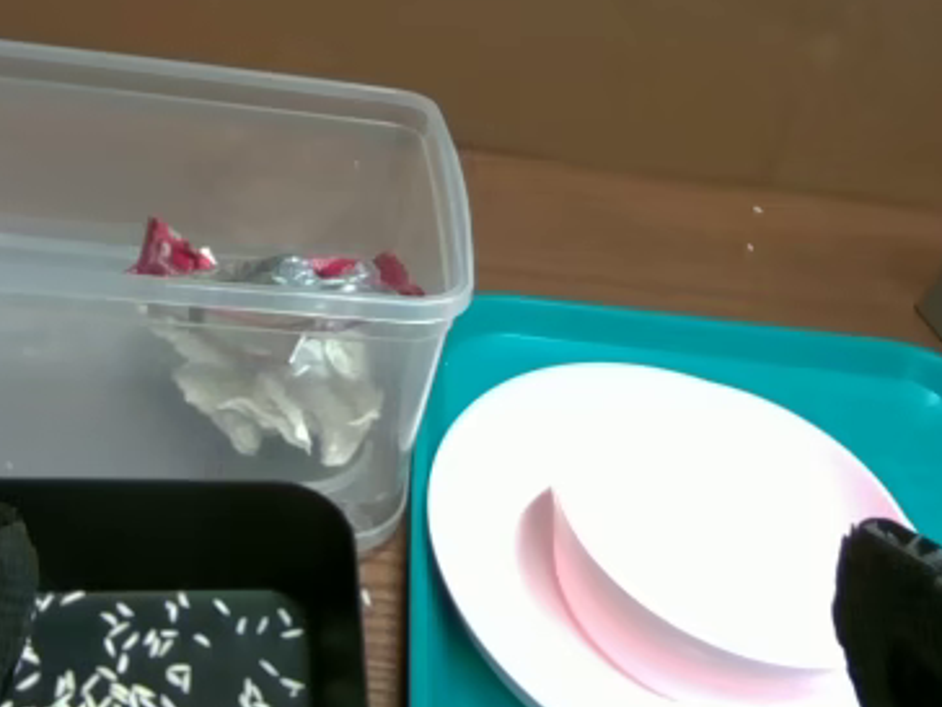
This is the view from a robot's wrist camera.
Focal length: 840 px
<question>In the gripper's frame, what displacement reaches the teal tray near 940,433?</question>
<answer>Right: 0.247 metres, then down: 0.187 metres, then forward: 0.261 metres.</answer>
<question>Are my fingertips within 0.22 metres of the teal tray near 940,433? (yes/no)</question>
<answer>No.</answer>
